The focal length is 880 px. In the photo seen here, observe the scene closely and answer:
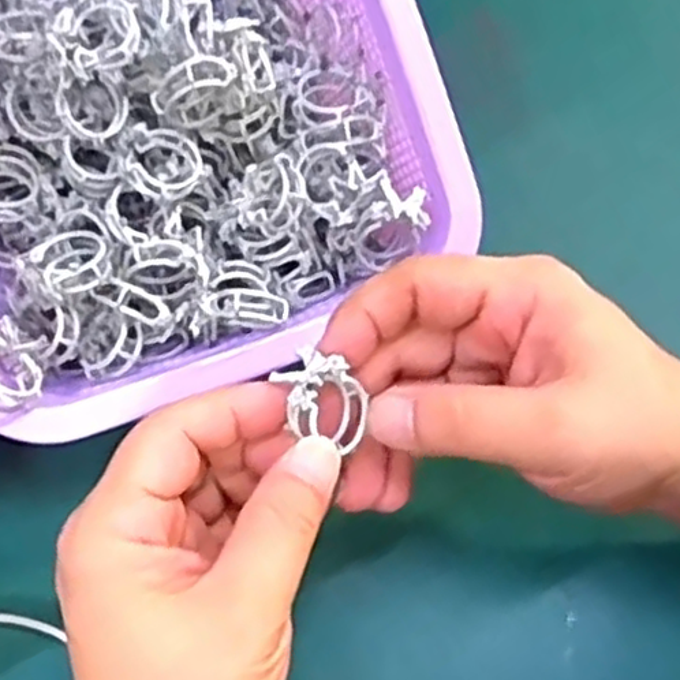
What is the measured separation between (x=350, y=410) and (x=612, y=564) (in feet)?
0.403

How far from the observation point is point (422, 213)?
0.317m

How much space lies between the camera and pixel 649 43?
441 mm

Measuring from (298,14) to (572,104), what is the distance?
0.145m

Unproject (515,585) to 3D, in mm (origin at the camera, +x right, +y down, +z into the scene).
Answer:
(65, 91, 322)

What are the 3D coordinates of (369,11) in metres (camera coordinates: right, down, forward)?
(0.010, -0.117, 0.326)

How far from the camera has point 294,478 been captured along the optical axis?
240mm

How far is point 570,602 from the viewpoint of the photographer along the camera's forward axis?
1.037 feet

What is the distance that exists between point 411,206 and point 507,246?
0.092 m

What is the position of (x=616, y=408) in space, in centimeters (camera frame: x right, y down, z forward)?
(7.8, 2.0, 25.0)

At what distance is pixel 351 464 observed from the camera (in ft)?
0.895

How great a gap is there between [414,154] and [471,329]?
95mm

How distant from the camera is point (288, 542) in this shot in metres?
0.232

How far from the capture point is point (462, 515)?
0.335m

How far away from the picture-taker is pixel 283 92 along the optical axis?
0.334m

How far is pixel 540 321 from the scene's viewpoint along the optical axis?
0.254 metres

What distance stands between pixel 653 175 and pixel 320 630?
0.248 metres
